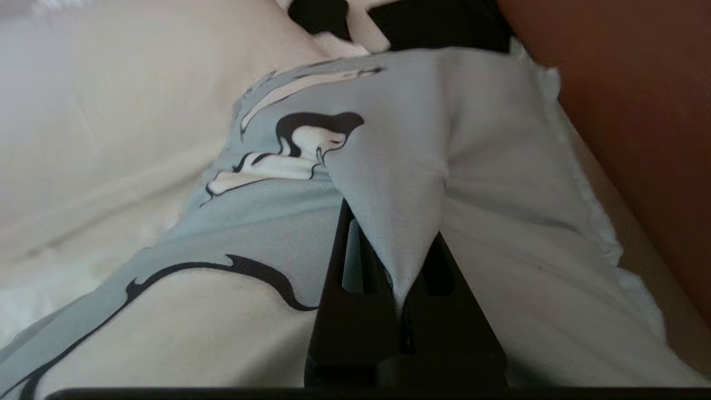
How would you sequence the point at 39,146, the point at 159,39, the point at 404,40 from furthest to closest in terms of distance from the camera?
the point at 404,40 → the point at 159,39 → the point at 39,146

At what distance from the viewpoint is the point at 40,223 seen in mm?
480

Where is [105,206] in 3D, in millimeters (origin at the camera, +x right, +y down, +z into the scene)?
(-364, 9, 517)

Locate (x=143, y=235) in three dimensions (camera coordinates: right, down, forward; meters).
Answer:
(-0.312, 0.050, 0.522)

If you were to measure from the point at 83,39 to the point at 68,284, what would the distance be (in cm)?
34.5

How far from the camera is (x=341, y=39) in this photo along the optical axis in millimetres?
708

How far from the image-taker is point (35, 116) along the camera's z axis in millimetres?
449

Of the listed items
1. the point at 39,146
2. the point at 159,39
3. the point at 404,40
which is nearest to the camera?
the point at 39,146

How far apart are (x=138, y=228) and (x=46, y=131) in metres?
0.166

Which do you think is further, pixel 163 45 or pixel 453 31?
pixel 453 31

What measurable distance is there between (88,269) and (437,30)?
0.744 meters

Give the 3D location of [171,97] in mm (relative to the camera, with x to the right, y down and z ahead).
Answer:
(-262, -147, 506)

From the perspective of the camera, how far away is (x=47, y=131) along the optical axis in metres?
0.452

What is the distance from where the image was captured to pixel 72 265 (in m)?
0.483

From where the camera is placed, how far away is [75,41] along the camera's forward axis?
1.675 ft

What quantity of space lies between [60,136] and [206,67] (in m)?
0.208

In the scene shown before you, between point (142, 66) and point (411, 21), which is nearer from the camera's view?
point (142, 66)

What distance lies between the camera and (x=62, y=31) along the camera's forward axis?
1.720ft

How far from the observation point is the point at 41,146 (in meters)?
0.450

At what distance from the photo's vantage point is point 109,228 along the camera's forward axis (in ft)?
1.715

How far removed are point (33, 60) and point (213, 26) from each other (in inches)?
9.52

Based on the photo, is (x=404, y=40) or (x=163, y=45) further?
(x=404, y=40)

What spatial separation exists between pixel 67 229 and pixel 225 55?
1.105 ft
